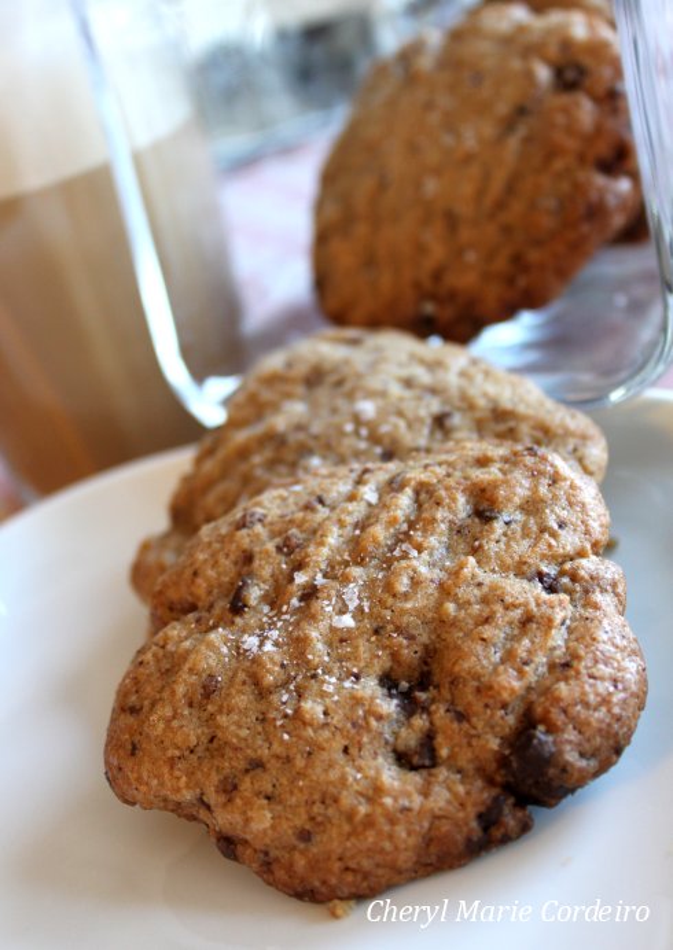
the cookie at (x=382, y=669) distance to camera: 21 centimeters
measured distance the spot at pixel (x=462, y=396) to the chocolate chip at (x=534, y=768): 8 centimeters
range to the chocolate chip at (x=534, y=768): 19 centimeters
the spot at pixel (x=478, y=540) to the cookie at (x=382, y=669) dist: 2 centimeters
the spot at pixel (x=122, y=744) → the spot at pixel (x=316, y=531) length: 4 centimeters
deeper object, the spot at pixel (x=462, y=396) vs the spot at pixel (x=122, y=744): the spot at pixel (x=462, y=396)
